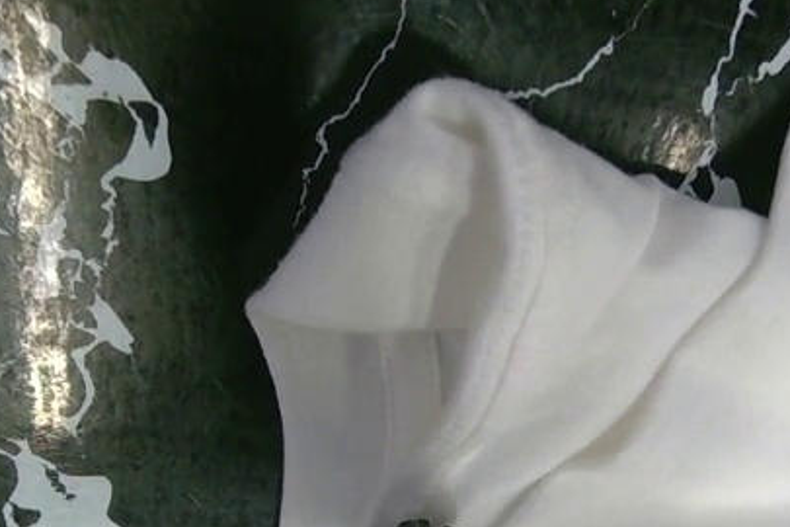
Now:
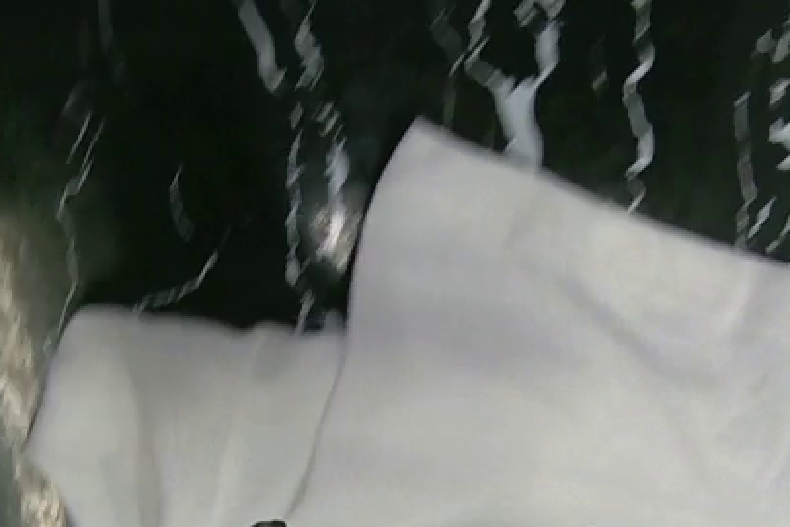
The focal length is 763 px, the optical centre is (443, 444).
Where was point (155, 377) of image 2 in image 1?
[495, 218]
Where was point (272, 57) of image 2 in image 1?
out of view
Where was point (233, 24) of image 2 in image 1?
out of view
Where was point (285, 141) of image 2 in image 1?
out of view
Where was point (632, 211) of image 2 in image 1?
out of view
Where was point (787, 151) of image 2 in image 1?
out of view
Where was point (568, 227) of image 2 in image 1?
out of view
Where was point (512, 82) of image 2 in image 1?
out of view
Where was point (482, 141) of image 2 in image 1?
out of view
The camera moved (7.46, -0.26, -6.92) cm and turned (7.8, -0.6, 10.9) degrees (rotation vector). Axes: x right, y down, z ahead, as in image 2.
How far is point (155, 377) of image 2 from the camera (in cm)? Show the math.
Same point in image 1: (495, 218)
Lens distortion: small
With the camera's turn undone = (495, 218) rotated by (-7.8, 0.6, -10.9) degrees = (469, 320)
Parallax in x = 469 - 155 = 314 px
Pixels from centre = 469 - 443 = 26 px
Depth = (focal length * move right - pixels from centre * move ahead) / parallax = (763 * 7.46 - 26 * (-6.92)) / 314 = (5691.98 - (-179.92)) / 314 = 5871.9 / 314 = 18.7 cm
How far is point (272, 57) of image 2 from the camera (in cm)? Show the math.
Same point in image 1: out of view, so can't triangulate
Estimated depth ~ 17.7 cm
